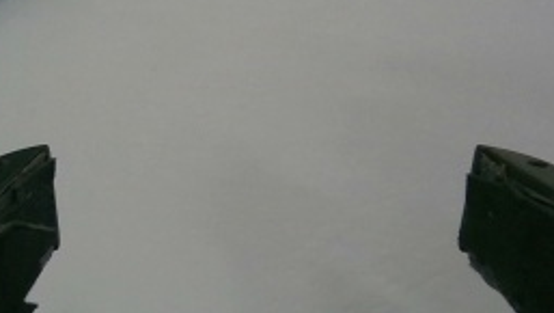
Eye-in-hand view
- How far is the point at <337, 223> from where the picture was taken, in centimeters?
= 17.9
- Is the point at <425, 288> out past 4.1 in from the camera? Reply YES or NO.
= YES
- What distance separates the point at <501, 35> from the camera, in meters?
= 0.202
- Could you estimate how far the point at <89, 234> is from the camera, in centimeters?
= 20.8
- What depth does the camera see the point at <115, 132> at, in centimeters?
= 23.7
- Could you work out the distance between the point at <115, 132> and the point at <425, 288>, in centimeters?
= 16.3
